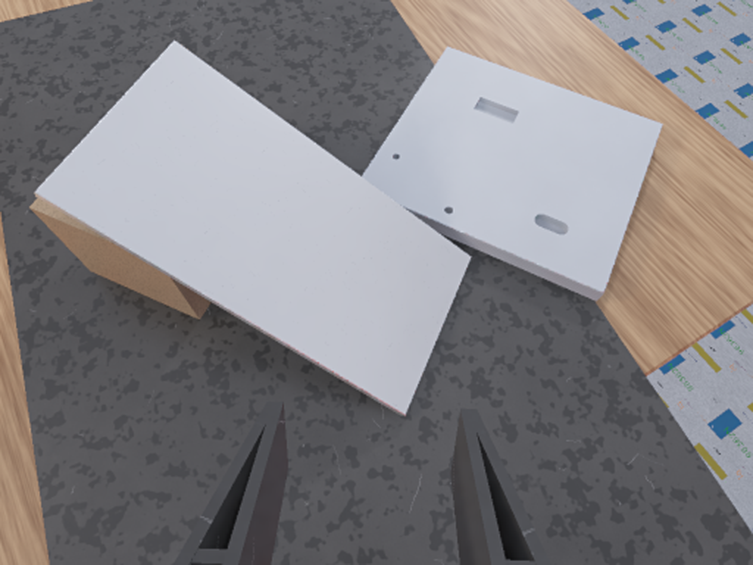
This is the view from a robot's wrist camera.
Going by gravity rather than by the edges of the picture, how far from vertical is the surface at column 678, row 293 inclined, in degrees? 90°
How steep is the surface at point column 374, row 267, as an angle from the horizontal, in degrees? 27°
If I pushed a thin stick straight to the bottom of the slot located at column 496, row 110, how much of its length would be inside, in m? 0.005 m
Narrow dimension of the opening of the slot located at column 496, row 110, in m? 0.014 m
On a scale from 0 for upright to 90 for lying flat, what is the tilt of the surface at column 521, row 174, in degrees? 90°
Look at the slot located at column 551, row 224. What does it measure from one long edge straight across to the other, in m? 0.011 m
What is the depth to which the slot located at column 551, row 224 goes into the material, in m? 0.007 m
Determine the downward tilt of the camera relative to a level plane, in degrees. 63°
